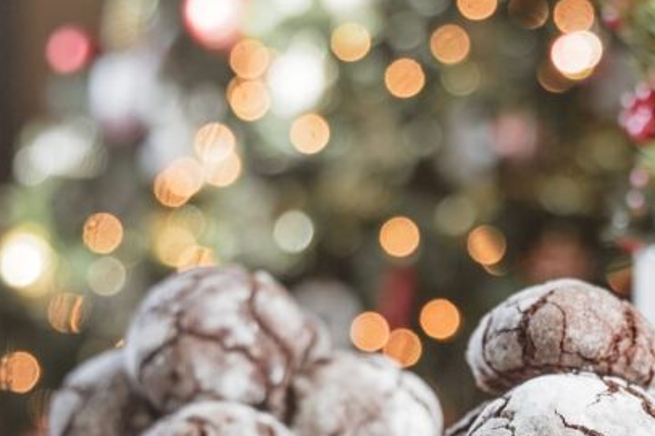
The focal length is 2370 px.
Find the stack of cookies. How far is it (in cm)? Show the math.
Position in the image: (237, 398)
Opposite edges: (60, 391), (438, 407)
Span in pixels = sqrt((438 - 60)**2 + (407 - 391)**2) = 378 px
Physical span ~ 8.3 cm
Distance = focal length * physical span / span in pixels = 2370 * 8.3 / 378 = 52.0 cm
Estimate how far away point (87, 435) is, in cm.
53.5
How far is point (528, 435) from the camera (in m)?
0.431
